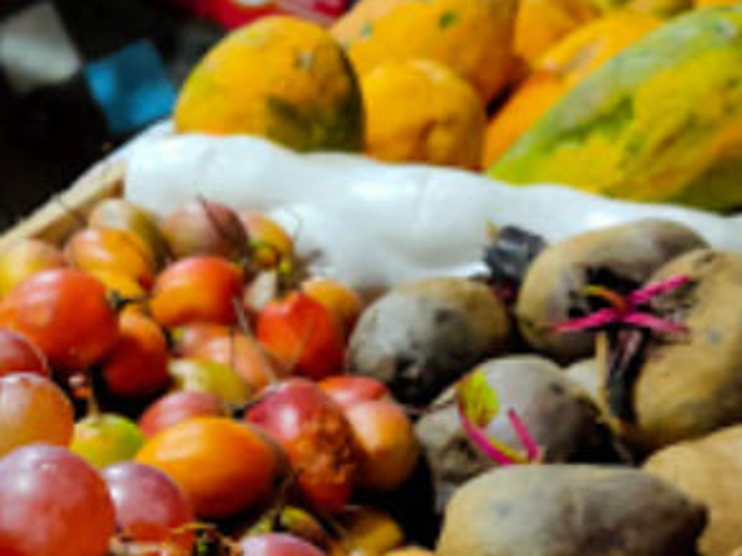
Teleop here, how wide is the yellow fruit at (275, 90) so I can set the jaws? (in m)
0.095 meters
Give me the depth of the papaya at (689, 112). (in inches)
73.5 inches
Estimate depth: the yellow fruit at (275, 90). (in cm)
190.0 centimeters
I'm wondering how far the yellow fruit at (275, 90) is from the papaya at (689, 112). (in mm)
306 millimeters
